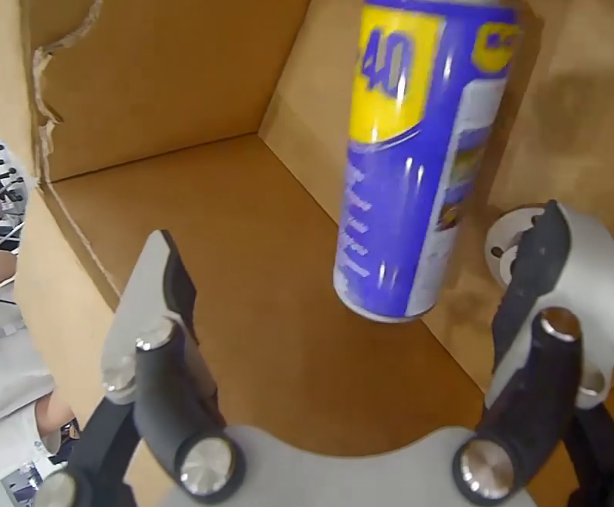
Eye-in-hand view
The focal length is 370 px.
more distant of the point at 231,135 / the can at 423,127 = the point at 231,135
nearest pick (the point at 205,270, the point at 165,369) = the point at 165,369
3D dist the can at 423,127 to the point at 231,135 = 0.19 meters
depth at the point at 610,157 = 0.14 meters
